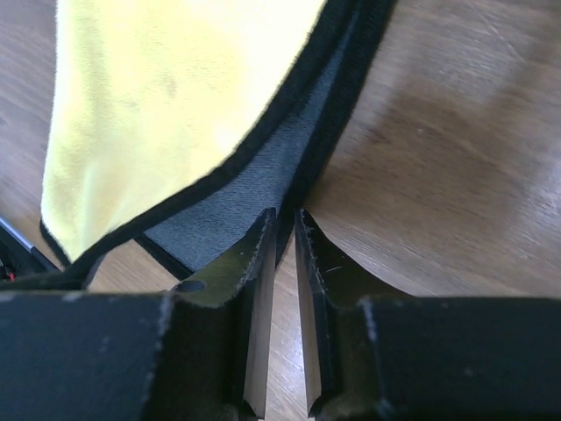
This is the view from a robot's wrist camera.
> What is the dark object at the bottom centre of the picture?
A two-fingered gripper
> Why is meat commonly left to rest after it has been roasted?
Resting allows the juices to redistribute, so that less liquid is lost when the meat is carved.
> How far off is the black hem located at (337, 79) from the surface at (77, 308) (centimeters)? A rough figure will do. Write numbers in words.
twelve centimetres
> In terms of depth, which comes first from the camera: the black hem located at (337, 79) or the surface at (25, 61)?
the black hem located at (337, 79)
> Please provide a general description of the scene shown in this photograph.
A piece of fabric, pale yellow on one face and dark blue-grey on the other, lies folded on a brown wood-grain surface. It has black edging, and the dark jaws of a gripper are positioned over its edge. Some dark items are partly visible at the left side of the picture.
